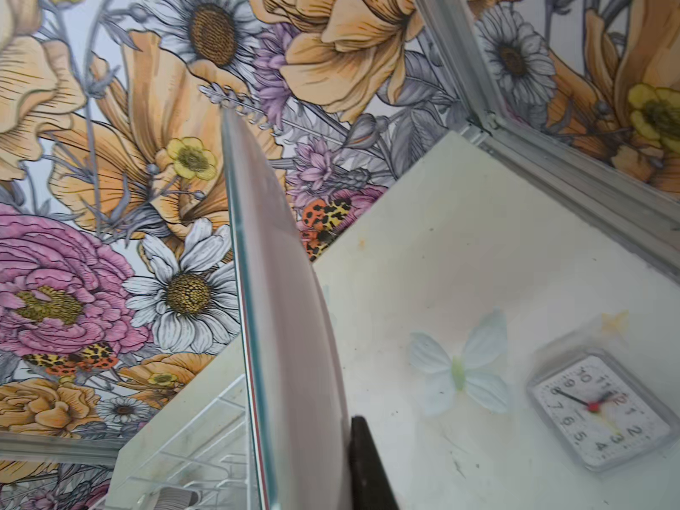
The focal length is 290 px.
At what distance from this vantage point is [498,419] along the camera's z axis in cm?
23.7

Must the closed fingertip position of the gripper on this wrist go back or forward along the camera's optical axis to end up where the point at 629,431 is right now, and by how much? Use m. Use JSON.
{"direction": "forward", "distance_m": 0.082}

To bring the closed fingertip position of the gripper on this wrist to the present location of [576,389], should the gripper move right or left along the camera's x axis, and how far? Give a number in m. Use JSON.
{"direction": "right", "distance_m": 0.168}

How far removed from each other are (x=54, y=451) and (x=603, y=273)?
1171 millimetres

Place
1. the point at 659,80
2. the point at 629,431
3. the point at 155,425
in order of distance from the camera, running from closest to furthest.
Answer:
the point at 629,431, the point at 659,80, the point at 155,425

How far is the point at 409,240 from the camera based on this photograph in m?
0.397

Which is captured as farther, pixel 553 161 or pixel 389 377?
pixel 553 161

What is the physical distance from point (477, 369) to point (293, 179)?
354mm

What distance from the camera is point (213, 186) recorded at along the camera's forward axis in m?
0.434

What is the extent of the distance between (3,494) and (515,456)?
106.7cm

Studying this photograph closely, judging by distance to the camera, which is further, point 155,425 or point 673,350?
point 155,425

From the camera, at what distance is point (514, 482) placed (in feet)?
0.694

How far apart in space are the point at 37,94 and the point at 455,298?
0.519 m

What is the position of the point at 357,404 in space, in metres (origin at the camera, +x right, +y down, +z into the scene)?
(0.020, 0.167, 0.331)

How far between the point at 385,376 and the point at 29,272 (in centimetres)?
57.0

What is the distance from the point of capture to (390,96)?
0.423 metres

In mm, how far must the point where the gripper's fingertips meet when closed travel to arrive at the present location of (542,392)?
196

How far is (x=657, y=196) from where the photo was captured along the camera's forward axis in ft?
0.912

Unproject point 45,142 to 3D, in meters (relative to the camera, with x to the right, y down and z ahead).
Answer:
(-0.366, -0.131, 0.355)

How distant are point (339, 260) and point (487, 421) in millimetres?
299

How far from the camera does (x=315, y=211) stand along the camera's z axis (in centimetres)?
50.5

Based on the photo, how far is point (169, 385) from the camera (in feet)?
2.280

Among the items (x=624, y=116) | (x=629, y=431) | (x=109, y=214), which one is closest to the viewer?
(x=629, y=431)

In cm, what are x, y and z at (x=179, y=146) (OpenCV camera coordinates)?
(-22.0, -13.7, 39.3)

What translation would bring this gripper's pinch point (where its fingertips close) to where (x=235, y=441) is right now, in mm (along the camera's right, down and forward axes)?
(-170, 233, 362)

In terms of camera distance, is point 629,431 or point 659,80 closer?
point 629,431

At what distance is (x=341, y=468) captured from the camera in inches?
2.58
